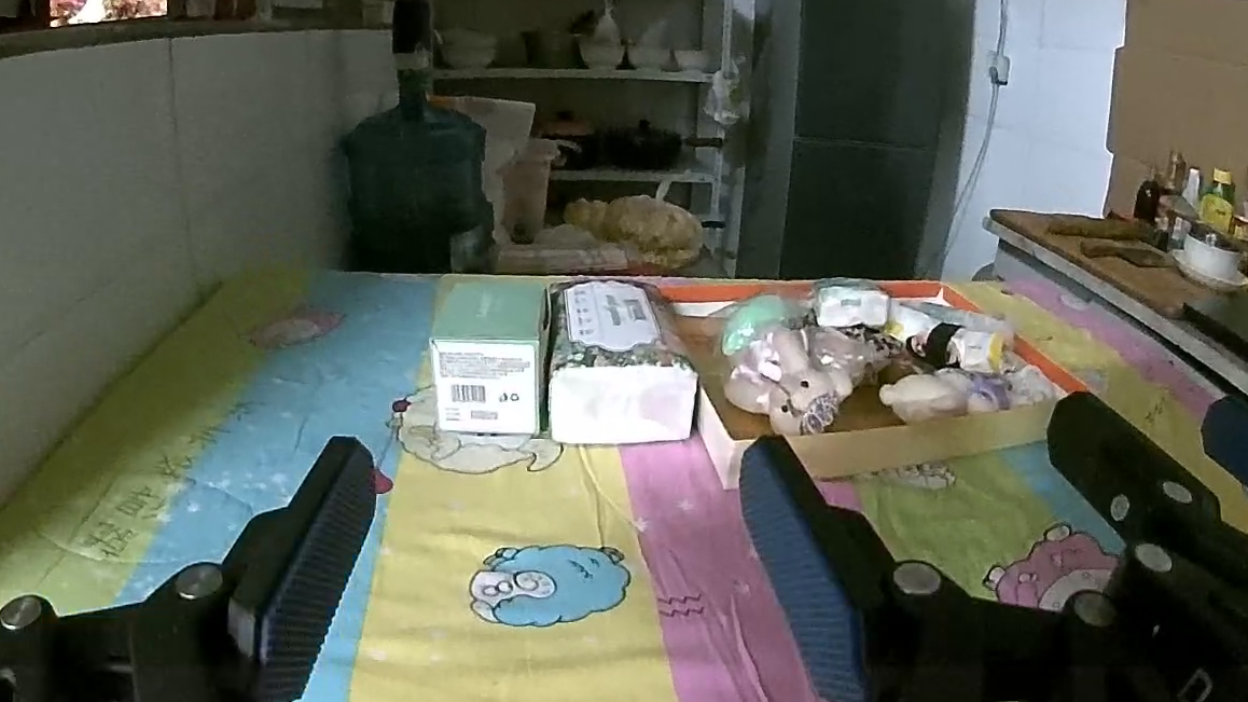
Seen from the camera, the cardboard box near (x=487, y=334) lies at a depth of 38.3 centimeters.
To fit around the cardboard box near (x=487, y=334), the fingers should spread 6.6 centimeters.
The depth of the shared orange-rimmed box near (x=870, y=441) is 34.1 centimeters.
